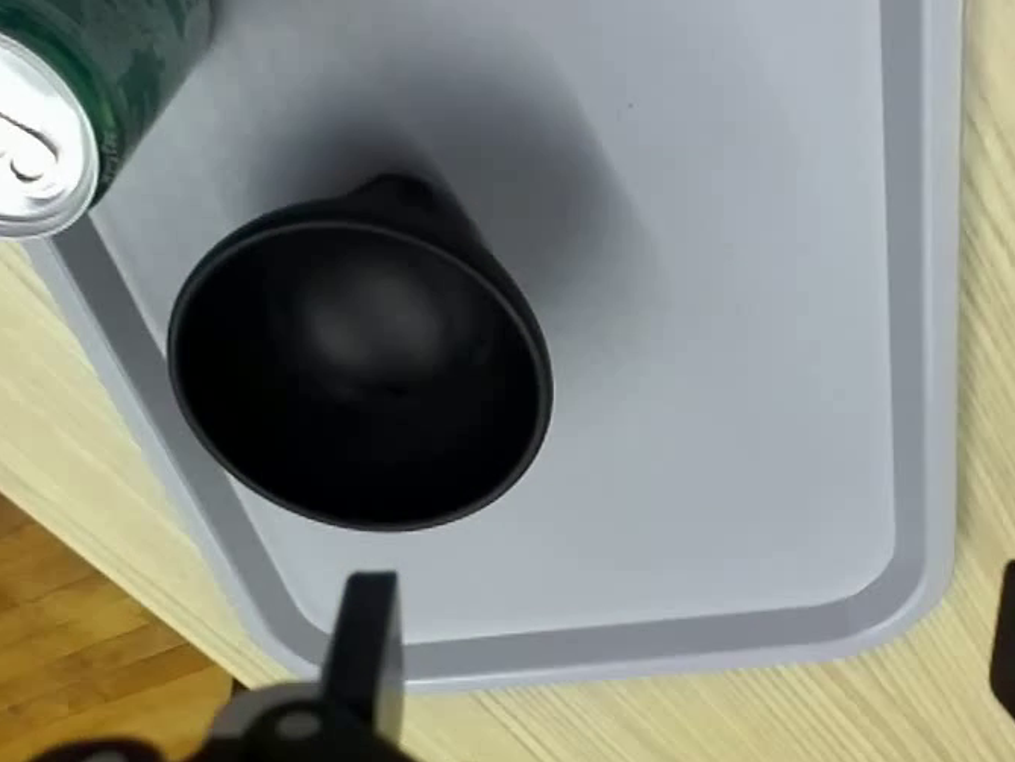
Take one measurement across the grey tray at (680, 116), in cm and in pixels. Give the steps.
Physical size ≈ 30.9 cm
Edge pixels: (67, 318), (955, 318)
Apparent size = 955 - 67 = 888 px
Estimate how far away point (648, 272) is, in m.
0.383
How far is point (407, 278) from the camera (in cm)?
37.4
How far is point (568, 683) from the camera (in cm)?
51.1
